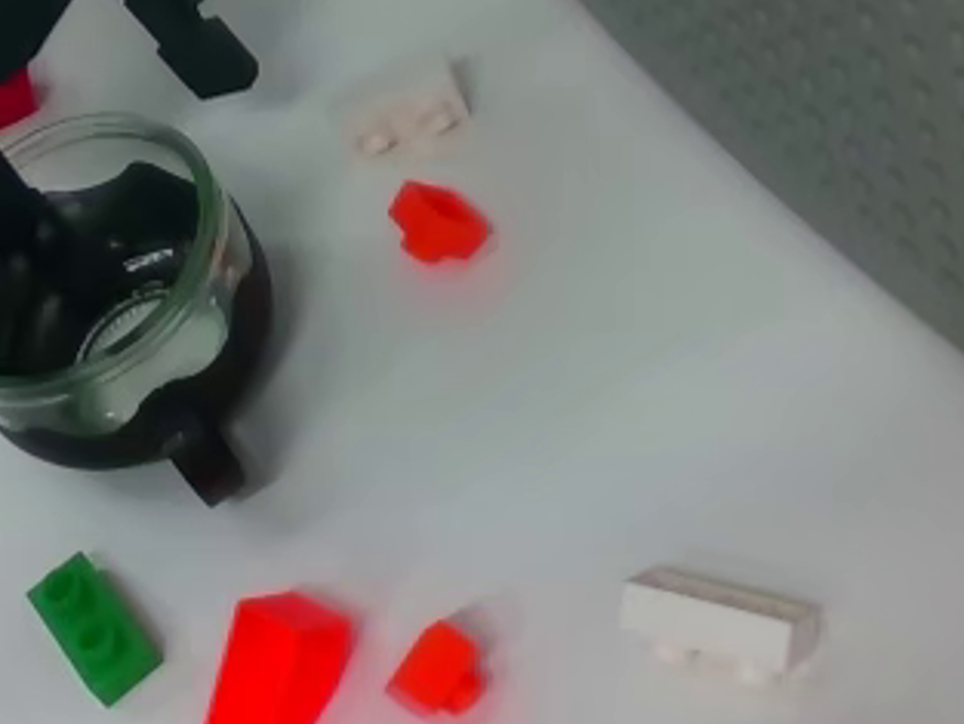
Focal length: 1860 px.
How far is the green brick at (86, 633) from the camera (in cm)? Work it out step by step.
Physical size ≈ 1.6 cm
Edges: (62, 652), (124, 606)
Apparent size = sqrt((124 - 62)^2 + (652 - 606)^2) = 77 px
Distance from the camera = focal length * physical size / apparent size = 1860 * 1.6 / 77 = 38.6 cm
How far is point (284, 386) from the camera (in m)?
0.427
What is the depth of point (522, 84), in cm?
44.9
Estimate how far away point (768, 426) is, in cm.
37.2
